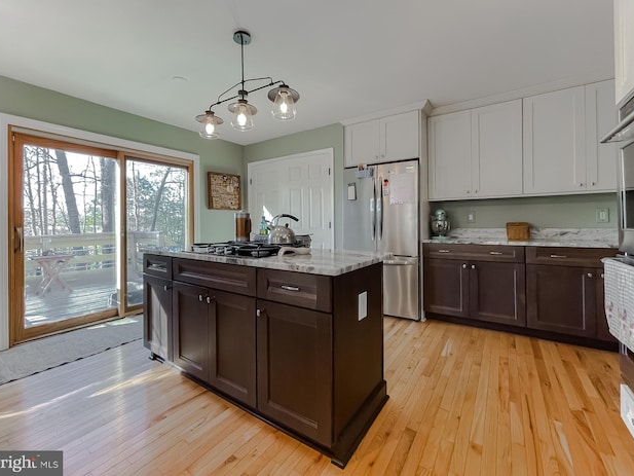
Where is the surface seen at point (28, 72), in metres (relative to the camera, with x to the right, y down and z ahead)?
(-2.51, -1.44, 2.51)

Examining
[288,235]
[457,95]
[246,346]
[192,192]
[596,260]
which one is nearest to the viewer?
[246,346]

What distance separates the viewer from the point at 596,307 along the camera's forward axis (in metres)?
2.48

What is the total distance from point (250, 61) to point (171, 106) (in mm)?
1390

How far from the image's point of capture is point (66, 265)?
307 cm

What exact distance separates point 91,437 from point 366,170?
130 inches

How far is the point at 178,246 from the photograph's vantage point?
13.4 ft

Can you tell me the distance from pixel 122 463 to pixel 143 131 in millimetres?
3464

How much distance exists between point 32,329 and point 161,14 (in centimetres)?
308

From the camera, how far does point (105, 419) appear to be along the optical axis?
1.63m

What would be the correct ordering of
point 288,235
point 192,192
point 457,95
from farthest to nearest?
point 192,192, point 457,95, point 288,235

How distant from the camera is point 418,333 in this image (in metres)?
2.94

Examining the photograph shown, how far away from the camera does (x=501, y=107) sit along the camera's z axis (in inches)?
119

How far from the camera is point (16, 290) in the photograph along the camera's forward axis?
2708mm

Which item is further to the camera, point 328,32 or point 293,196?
point 293,196

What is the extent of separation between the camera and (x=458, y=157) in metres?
3.27

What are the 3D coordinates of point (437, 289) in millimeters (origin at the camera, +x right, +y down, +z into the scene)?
(1324, 567, 3231)

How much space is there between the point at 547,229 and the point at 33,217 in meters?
5.22

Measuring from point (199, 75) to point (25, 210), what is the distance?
213 cm

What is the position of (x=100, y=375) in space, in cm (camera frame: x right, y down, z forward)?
(-158, 101, 212)

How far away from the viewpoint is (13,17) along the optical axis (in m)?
1.86

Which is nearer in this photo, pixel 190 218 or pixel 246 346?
pixel 246 346
